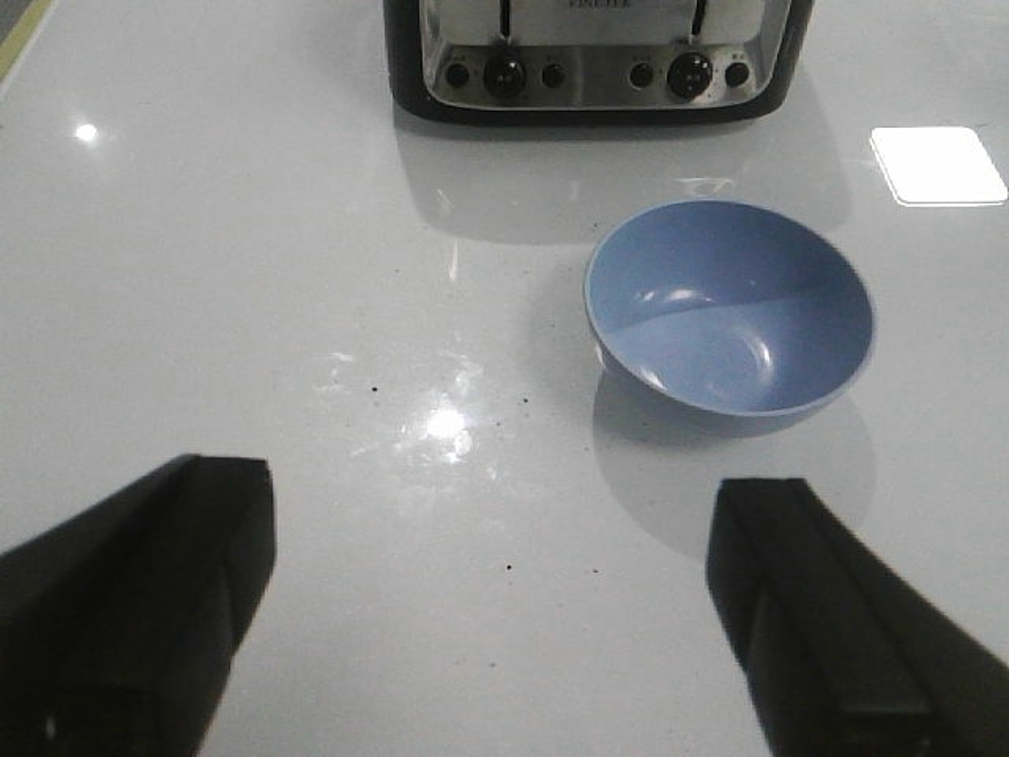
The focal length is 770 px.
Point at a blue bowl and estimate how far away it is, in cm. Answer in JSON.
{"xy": [730, 316], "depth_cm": 42.2}
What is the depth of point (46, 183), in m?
0.501
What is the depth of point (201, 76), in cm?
57.2
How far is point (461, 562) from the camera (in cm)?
34.6
